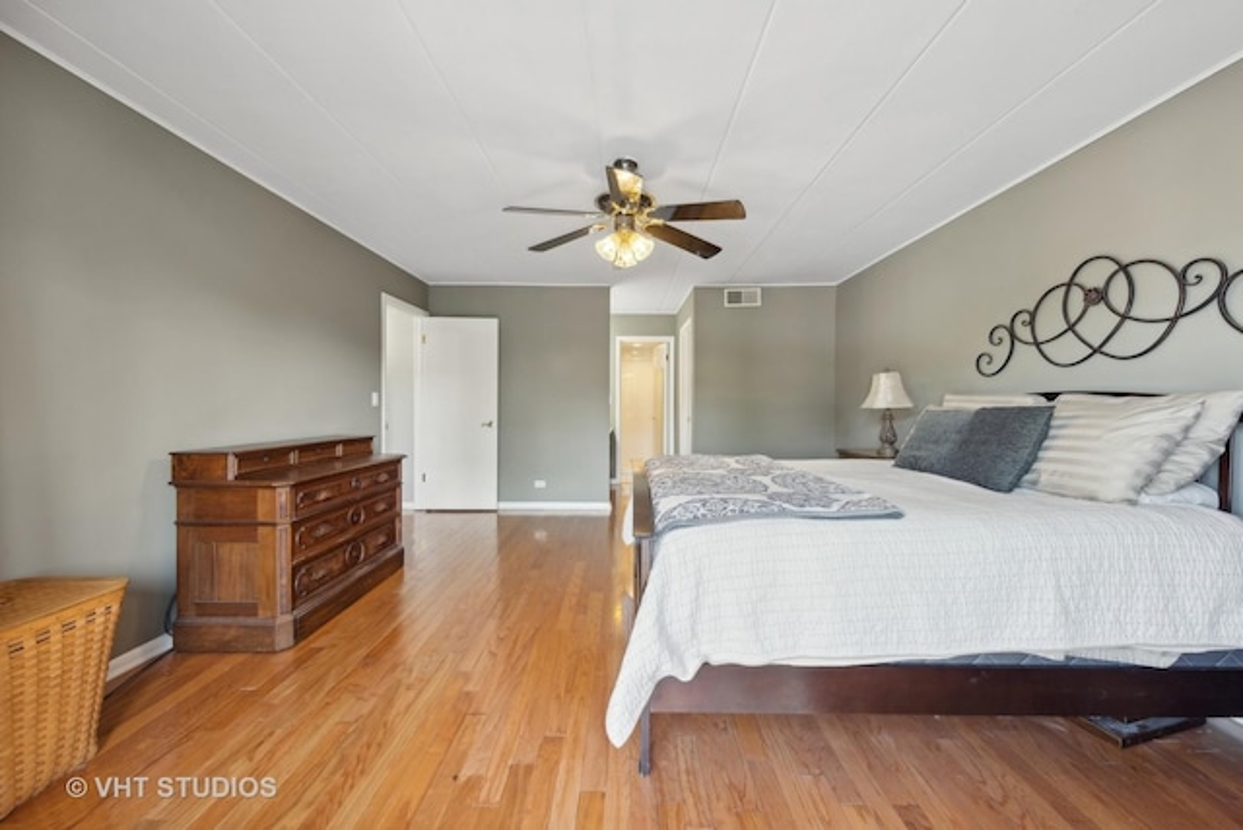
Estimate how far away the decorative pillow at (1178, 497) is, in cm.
160.9
